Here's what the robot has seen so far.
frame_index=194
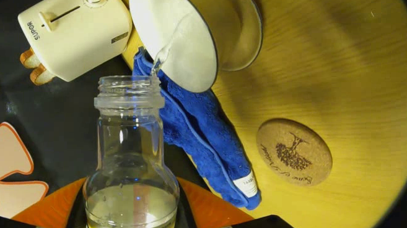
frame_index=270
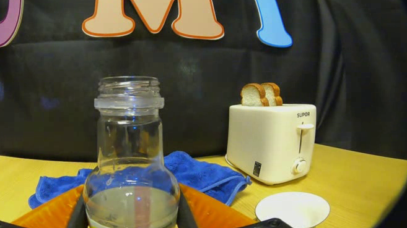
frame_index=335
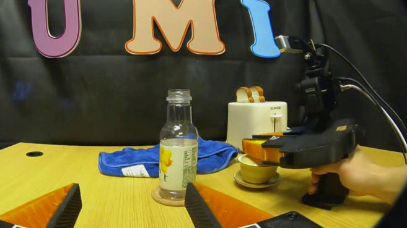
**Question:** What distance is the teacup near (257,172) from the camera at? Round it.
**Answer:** 32 centimetres.

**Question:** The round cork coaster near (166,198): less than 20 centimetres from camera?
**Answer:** No.

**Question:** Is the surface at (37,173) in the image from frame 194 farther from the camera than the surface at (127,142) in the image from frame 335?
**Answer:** No.

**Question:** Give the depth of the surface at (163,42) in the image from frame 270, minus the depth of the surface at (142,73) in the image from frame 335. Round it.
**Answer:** -14 centimetres.

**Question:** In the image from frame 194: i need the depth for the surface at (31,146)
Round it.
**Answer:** 34 centimetres.

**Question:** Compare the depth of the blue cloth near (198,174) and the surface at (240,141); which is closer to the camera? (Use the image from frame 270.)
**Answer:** The blue cloth near (198,174).

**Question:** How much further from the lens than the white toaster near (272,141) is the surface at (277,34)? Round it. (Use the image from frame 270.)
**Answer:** 22 centimetres.

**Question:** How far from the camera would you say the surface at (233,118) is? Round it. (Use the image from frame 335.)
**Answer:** 63 centimetres.

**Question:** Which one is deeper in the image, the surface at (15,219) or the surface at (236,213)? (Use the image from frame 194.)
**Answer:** The surface at (236,213).

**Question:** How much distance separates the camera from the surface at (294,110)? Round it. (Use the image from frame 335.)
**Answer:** 75 centimetres.

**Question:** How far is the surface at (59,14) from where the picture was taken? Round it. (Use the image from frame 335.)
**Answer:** 43 centimetres.

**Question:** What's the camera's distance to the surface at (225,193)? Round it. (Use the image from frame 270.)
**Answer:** 30 centimetres.

